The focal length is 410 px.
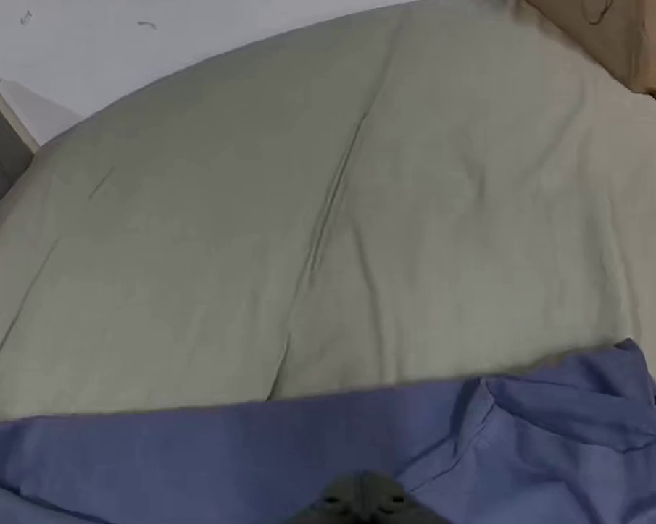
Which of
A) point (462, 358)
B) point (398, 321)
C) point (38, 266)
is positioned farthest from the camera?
point (38, 266)

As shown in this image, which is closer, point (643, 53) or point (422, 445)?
point (422, 445)

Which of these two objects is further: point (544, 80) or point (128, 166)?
point (128, 166)

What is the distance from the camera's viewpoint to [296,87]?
26.36 inches

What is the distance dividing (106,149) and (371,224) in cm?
70.6

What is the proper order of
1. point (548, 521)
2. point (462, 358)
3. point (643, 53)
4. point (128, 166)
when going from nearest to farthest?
point (548, 521)
point (462, 358)
point (643, 53)
point (128, 166)

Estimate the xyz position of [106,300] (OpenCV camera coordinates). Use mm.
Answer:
(-267, 41, 450)

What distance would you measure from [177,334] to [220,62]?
808 millimetres

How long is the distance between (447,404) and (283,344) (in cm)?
14.3

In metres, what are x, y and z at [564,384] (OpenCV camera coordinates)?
(0.152, 0.076, 0.227)

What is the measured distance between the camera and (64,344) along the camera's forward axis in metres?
0.427

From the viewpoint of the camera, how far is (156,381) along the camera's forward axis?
34.7 cm

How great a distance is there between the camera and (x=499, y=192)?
14.69 inches

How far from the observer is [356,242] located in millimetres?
382

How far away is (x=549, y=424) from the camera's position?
0.716 feet

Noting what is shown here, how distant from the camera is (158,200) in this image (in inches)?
21.93

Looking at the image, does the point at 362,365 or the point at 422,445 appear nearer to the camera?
the point at 422,445

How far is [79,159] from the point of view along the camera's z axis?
2.781 ft

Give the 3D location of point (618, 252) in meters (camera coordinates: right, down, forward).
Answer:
(0.244, -0.014, 0.292)

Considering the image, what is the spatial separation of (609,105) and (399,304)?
0.401 metres

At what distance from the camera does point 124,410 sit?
13.29 inches

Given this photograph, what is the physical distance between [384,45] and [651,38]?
0.461 metres

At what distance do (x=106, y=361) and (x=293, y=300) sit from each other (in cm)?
21.4
